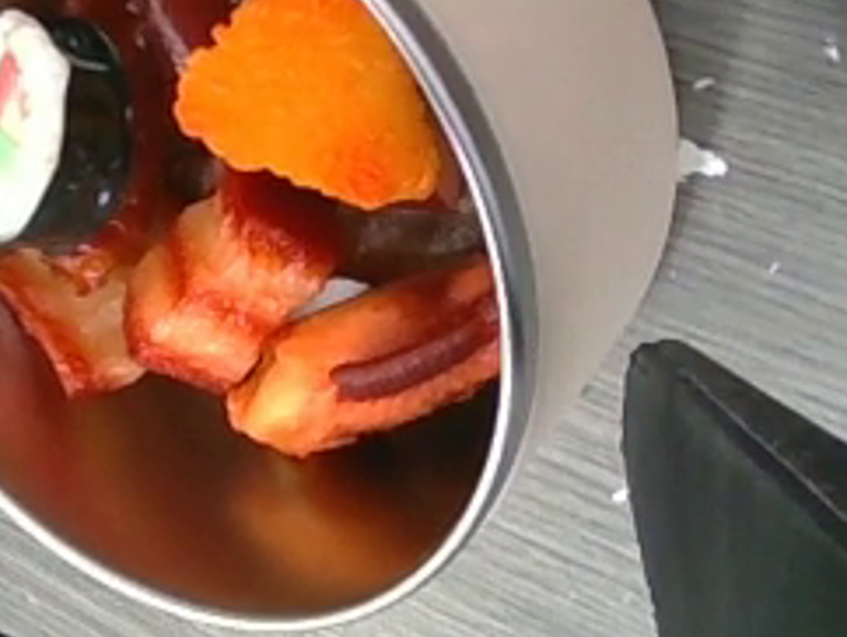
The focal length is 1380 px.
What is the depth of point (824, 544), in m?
0.09
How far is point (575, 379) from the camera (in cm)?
17.4
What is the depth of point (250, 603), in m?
0.19
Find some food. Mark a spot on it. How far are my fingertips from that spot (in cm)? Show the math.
Where the fingertips would meet: at (294, 366), depth ≈ 14.9 cm
Food: at (204, 264), depth ≈ 19.8 cm
Forward = object depth − fingertip depth = 19.8 − 14.9 = 4.9 cm
Right of the fingertips ≈ -1.4 cm
Down from the fingertips ≈ -0.9 cm
Total distance = √(forward² + right² + down²) = √(4.9² + (-1.4)² + (-0.9)²) = 5.2 cm
